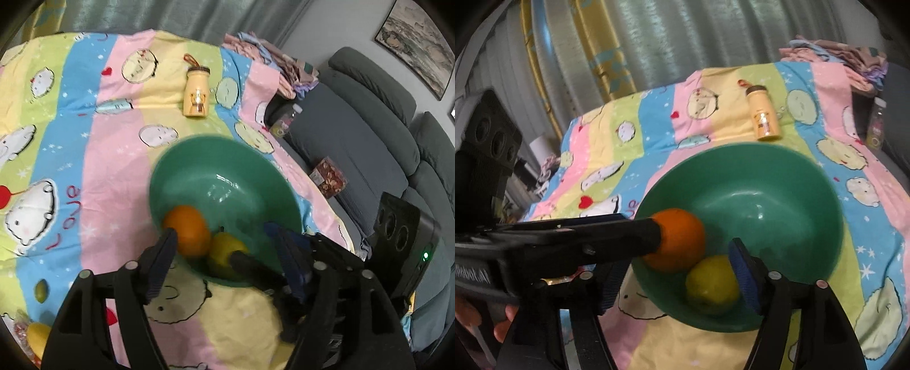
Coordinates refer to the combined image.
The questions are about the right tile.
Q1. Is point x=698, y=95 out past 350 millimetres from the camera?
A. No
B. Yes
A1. B

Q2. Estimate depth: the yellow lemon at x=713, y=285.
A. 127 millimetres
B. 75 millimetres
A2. A

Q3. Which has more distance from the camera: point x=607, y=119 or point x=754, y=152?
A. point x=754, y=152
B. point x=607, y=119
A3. B

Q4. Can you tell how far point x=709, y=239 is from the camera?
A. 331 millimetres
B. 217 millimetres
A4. B

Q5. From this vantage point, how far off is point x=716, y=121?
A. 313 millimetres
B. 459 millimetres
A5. B

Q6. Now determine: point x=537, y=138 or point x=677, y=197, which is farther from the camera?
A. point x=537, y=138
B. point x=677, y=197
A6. A

